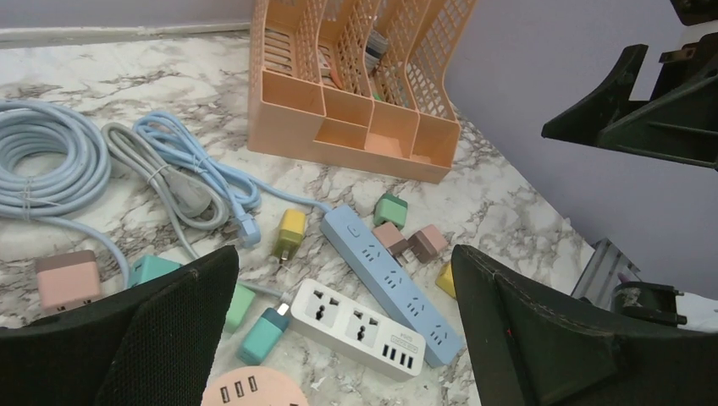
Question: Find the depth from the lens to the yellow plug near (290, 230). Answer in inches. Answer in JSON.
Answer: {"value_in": 16.2}

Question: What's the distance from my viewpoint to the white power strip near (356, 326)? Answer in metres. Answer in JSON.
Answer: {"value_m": 0.393}

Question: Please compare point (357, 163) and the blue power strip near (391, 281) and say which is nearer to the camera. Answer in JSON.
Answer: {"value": "blue power strip near (391, 281)"}

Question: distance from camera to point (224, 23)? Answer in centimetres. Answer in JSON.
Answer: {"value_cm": 63.7}

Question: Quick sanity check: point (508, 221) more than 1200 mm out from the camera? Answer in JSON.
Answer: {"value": false}

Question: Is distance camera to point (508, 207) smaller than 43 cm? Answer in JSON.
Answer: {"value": false}

